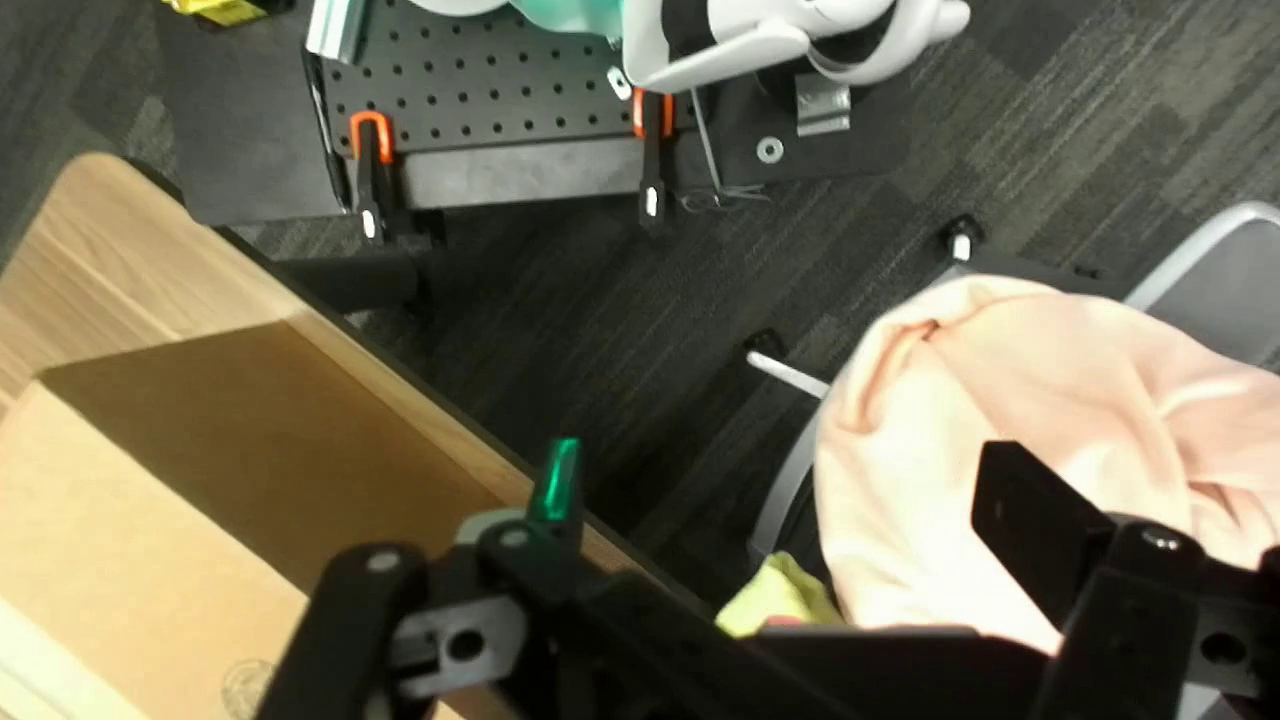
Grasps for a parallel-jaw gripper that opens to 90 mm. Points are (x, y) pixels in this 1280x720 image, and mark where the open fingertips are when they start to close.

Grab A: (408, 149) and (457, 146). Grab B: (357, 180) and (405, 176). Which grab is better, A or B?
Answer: B

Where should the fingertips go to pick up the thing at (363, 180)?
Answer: [[351, 187], [413, 185]]

